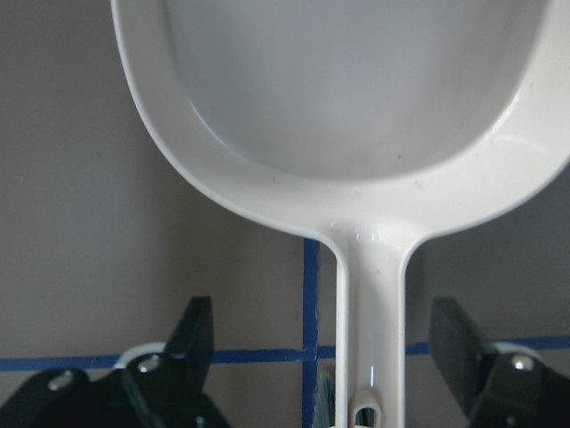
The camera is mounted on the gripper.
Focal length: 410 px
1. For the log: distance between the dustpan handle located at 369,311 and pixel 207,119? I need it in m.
I get 0.130 m.
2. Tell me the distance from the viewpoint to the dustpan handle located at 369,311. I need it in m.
That's 0.193 m.
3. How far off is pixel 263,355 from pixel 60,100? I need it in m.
Approximately 0.189 m.
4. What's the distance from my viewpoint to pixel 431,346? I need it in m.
Maybe 0.152 m.
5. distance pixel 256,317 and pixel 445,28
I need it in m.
approx 0.197 m
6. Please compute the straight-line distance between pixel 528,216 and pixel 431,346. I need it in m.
The distance is about 0.146 m.
